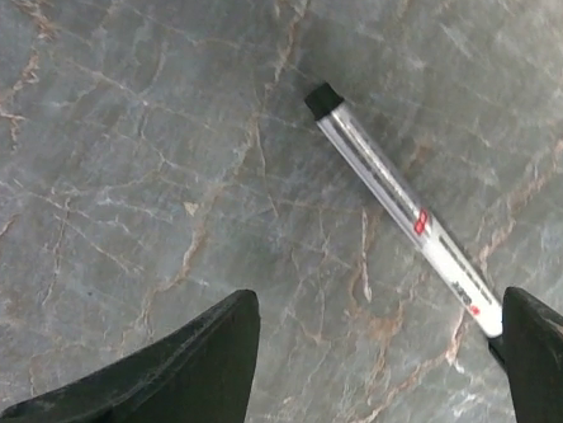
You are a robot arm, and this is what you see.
Pixel x=32, y=304 lies at roughly 0.21 m from the camera.
From where the picture was taken, pixel x=287, y=255 is about 0.19 m away.
A string stretched from pixel x=460, y=290 to pixel x=298, y=236 would measure 0.06 m.
Pixel x=289, y=422 lies at roughly 0.21 m from the camera.
distance from pixel x=287, y=255 to pixel x=289, y=422 is roughly 0.07 m
Pixel x=95, y=165 lies at a distance from pixel x=32, y=304 of about 0.06 m.
In camera coordinates, pixel x=298, y=236 has a depth of 0.18 m.
The range from the camera to pixel x=95, y=165 is 0.19 m.
